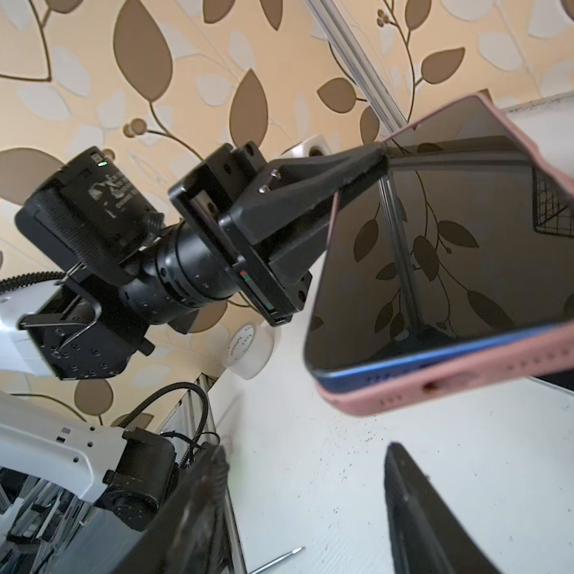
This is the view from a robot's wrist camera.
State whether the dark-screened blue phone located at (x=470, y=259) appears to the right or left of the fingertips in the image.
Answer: Right.
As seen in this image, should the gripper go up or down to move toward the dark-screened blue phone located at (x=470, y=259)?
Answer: Up.
